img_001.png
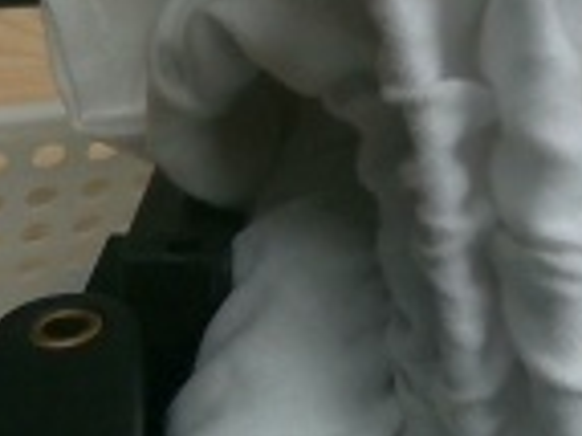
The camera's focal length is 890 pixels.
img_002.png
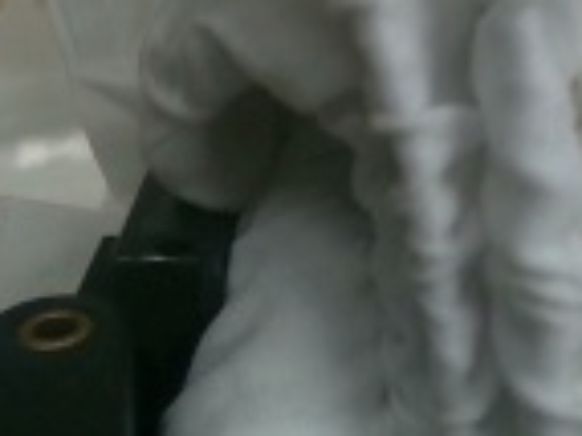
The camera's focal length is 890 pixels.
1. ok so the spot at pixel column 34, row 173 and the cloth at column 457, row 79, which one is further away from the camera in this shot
spot at pixel column 34, row 173
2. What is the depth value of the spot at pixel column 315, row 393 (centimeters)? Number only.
7.5
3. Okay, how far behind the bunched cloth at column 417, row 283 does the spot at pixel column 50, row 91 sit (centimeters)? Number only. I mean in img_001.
26.5
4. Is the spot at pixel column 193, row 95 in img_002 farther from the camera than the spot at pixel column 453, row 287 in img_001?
yes
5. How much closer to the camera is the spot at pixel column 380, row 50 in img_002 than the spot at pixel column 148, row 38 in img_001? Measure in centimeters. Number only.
2.3
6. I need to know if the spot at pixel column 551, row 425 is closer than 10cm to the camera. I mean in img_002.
yes
